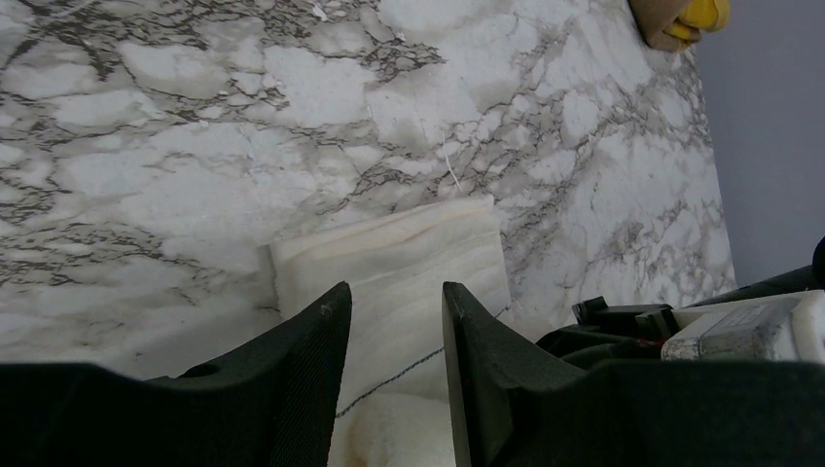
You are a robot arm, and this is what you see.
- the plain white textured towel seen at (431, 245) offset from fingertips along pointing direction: 2.6in
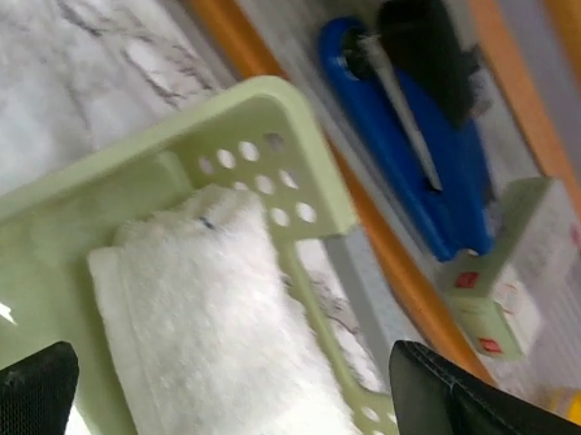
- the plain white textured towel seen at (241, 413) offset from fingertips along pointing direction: 0.6in
